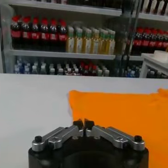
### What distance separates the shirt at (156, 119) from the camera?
377 millimetres

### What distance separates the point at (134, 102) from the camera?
438 millimetres

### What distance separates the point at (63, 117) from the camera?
342 millimetres

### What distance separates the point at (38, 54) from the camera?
1169 millimetres

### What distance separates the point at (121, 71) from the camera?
1306 millimetres

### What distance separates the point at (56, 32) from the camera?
1173 millimetres

